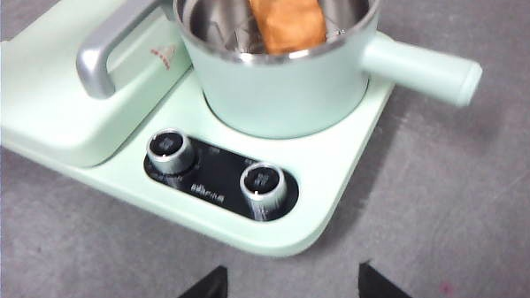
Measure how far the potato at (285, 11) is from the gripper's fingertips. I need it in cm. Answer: 23.3 cm
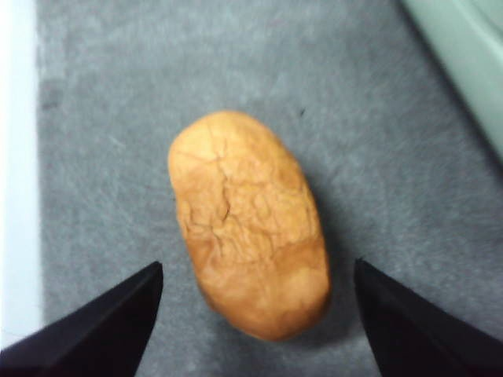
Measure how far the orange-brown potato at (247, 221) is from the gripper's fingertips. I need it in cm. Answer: 1.9 cm
